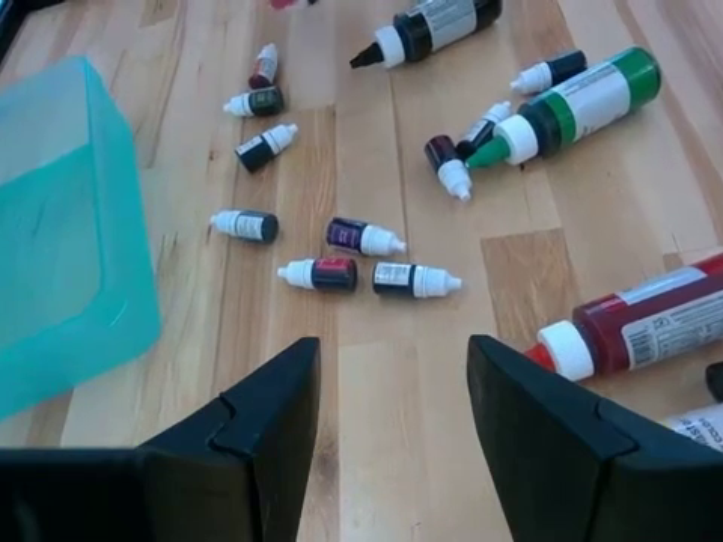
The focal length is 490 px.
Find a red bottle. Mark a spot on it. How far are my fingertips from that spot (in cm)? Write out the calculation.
Where the fingertips would meet: pixel (397, 361), depth ≈ 11.0 cm
Red bottle: pixel (645, 324), depth ≈ 21.1 cm
Forward = object depth - fingertip depth = 21.1 - 11.0 = 10.1 cm
Right of the fingertips ≈ 11.7 cm
Down from the fingertips ≈ 0.2 cm
Total distance = √(forward² + right² + down²) = √(10.1² + 11.7² + 0.2²) = 15.5 cm
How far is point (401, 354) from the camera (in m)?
0.267
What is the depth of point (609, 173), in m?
0.288
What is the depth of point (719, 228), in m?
0.256
